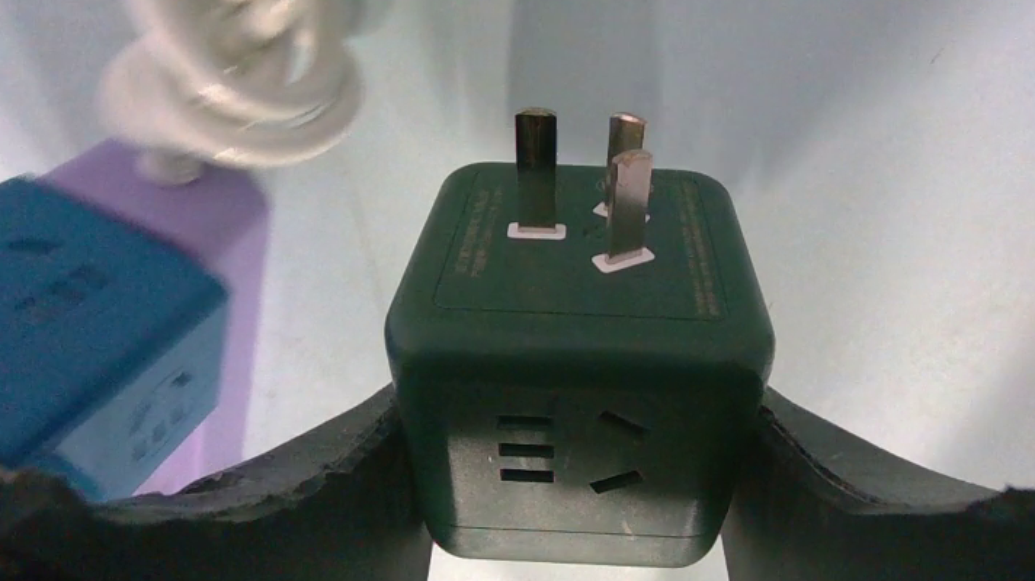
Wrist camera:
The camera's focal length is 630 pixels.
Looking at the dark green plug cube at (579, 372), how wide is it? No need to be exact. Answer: 2 in
